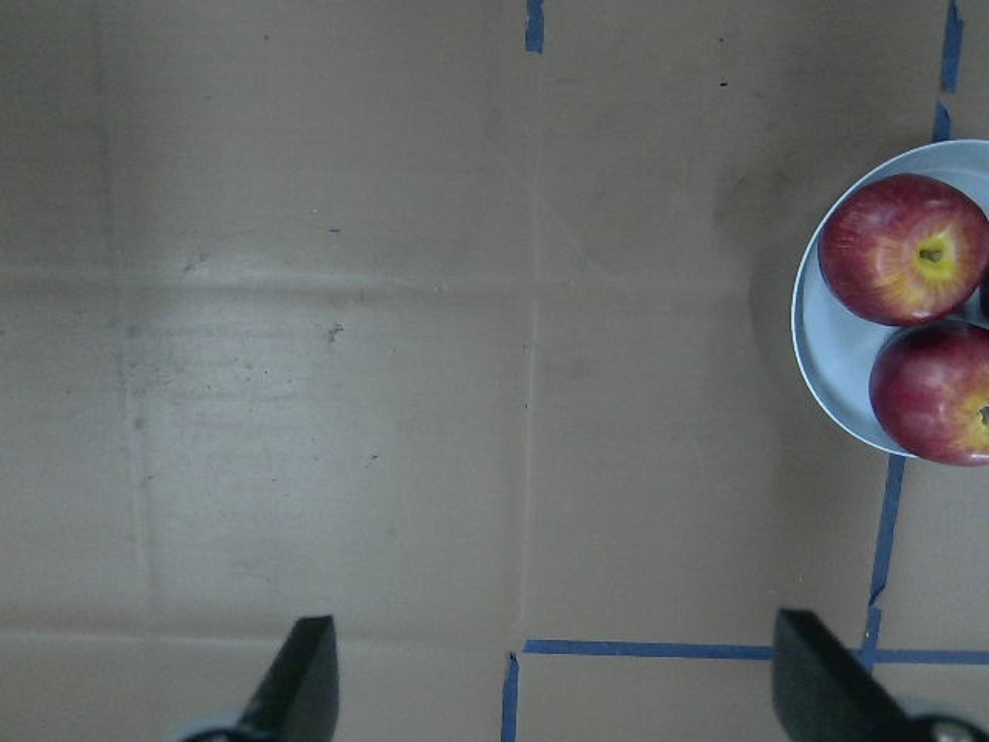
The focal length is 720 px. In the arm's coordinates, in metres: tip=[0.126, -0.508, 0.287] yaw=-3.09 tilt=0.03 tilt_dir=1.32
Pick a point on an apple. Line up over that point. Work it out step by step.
Apple: pixel (904, 243)
Spot straight below the gripper: (524, 405)
Error right in the image: about 0.190 m
Error up in the image: about 0.091 m
Image right, in the arm's axes = (cos(yaw), sin(yaw)) = (cos(-3.09), sin(-3.09)) = (-0.999, -0.052)
Image up, in the arm's axes = (-sin(yaw), cos(yaw)) = (0.052, -0.999)
Move = error right * image right + error up * image up = 0.190 * (-0.999, -0.052) + 0.091 * (0.052, -0.999) = (-0.185, -0.101) m
Goal = tip + move = (0.126, -0.508) + (-0.185, -0.101) = (-0.059, -0.609) m
Length of the move = sqrt((-0.185)^2 + (-0.101)^2) = 0.211 m
Lined up before moving (within 0.02 m)? 0.211 >= 0.02, so no
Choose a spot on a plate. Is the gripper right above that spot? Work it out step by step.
Plate: pixel (836, 343)
Spot straight below the gripper: (524, 405)
Error right in the image: about 0.187 m
Error up in the image: about 0.034 m
Image right, in the arm's axes = (cos(yaw), sin(yaw)) = (cos(-3.09), sin(-3.09)) = (-0.999, -0.052)
Image up, in the arm's axes = (-sin(yaw), cos(yaw)) = (0.052, -0.999)
Move = error right * image right + error up * image up = 0.187 * (-0.999, -0.052) + 0.034 * (0.052, -0.999) = (-0.185, -0.044) m
Goal = tip + move = (0.126, -0.508) + (-0.185, -0.044) = (-0.059, -0.552) m
Length of the move = sqrt((-0.185)^2 + (-0.044)^2) = 0.190 m
Lined up (within 0.02 m)? 0.190 >= 0.02, so no
